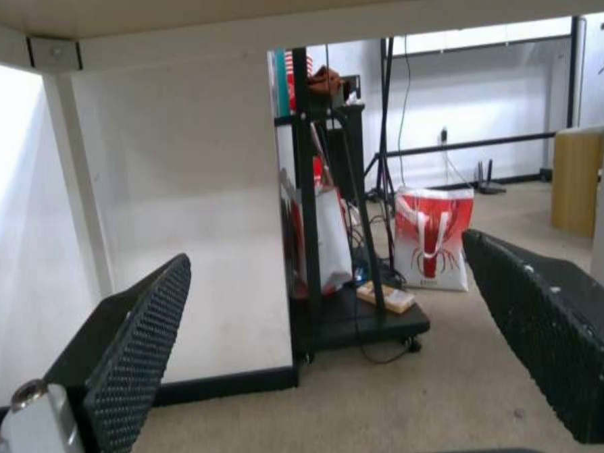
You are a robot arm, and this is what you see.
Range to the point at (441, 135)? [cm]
300.5 cm

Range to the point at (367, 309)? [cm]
111.5 cm

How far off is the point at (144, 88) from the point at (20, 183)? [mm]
369 mm

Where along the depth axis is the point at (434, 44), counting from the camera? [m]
2.560 m

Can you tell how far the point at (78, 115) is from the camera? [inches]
28.6 in

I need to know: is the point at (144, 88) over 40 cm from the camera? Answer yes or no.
Yes

